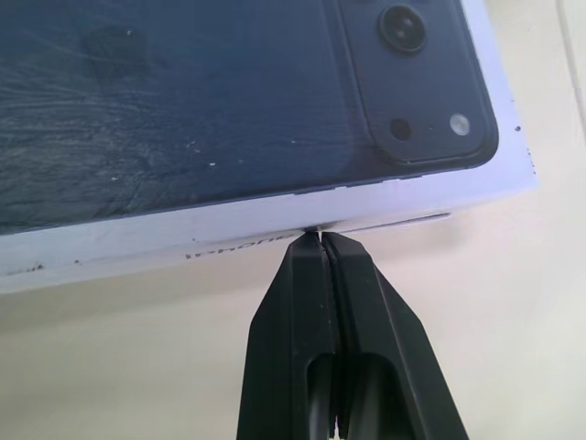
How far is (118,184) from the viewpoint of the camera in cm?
8.4

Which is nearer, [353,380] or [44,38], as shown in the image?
[353,380]

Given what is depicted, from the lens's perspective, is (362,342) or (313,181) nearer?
(362,342)

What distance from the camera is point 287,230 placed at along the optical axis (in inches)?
3.60

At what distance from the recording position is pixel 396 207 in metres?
0.098

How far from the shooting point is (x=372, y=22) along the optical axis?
0.105 m

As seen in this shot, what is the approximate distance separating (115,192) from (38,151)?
0.064 feet

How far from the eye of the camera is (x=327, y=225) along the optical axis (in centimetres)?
9.5

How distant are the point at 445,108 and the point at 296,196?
5.3 cm

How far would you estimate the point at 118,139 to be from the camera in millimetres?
85

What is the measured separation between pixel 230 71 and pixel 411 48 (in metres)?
0.055

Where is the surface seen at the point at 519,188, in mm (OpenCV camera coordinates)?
(69, -9, 107)

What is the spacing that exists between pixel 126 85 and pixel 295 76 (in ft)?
0.140

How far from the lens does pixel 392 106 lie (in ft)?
0.333

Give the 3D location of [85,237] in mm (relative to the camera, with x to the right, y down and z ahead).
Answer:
(-45, 4, 80)

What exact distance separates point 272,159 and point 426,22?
0.066m

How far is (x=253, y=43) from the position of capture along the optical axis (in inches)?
3.76

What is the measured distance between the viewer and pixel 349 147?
0.319 feet

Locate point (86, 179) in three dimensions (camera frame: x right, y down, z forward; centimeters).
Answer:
(-4.6, -0.9, 8.3)

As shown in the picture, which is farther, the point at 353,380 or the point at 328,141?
the point at 328,141
